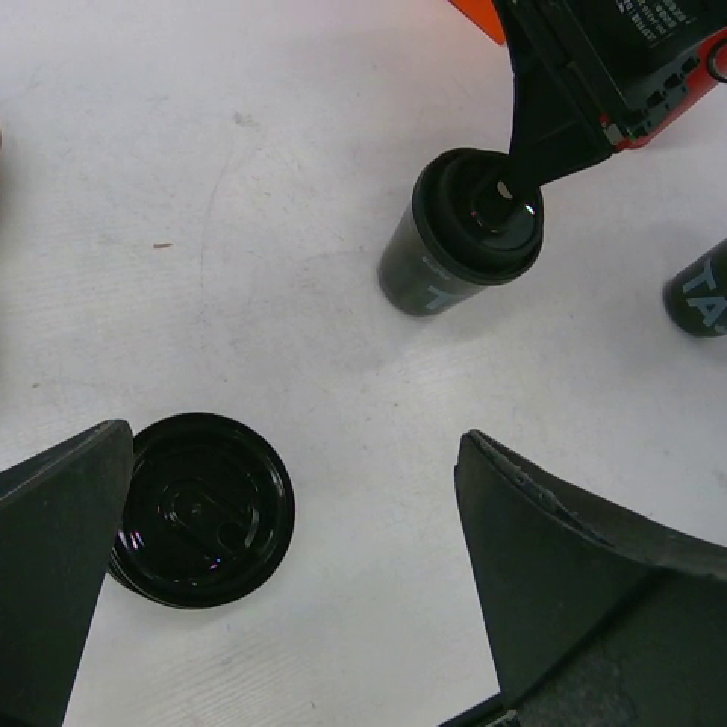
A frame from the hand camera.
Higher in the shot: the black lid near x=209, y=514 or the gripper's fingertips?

In the shot, the gripper's fingertips appear higher than the black lid near x=209, y=514.

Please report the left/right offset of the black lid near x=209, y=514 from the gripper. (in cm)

4.5 centimetres left, roughly.

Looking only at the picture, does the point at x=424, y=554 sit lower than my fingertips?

Yes.

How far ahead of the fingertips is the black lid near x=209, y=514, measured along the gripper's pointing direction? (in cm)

I'd say 4.6 centimetres.

